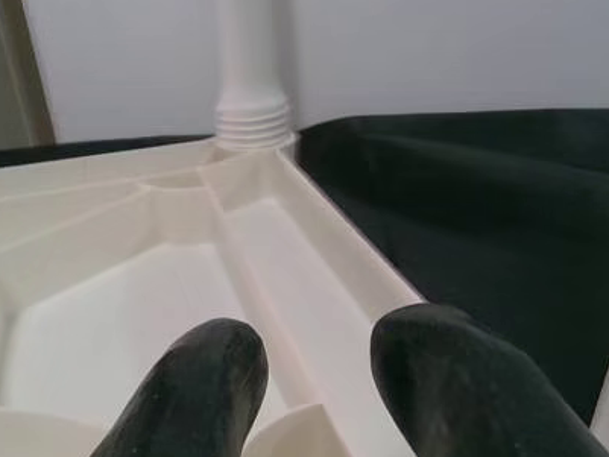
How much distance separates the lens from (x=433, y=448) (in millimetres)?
75

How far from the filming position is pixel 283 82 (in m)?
0.388

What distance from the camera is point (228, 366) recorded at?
7.7cm

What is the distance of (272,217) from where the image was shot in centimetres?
35.0

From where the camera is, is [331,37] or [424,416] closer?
[424,416]

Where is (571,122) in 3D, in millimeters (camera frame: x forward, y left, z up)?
(391, -165, 65)

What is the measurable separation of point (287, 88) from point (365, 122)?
0.055 m

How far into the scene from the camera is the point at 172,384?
71 millimetres

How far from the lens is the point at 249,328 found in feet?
0.305

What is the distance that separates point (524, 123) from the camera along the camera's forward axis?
39.6cm

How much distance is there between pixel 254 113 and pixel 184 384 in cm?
33.0

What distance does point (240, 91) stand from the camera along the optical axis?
0.386 metres

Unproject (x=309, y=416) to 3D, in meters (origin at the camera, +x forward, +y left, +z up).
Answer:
(0.152, -0.001, -0.048)

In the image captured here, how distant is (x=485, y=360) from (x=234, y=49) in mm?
338

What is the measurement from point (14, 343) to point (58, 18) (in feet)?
0.807

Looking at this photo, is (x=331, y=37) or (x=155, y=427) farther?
(x=331, y=37)

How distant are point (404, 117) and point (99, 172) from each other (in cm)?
19.5

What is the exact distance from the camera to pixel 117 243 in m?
0.306

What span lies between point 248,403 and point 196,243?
0.848 ft

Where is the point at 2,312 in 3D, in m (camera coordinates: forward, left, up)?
(0.249, 0.128, -0.035)
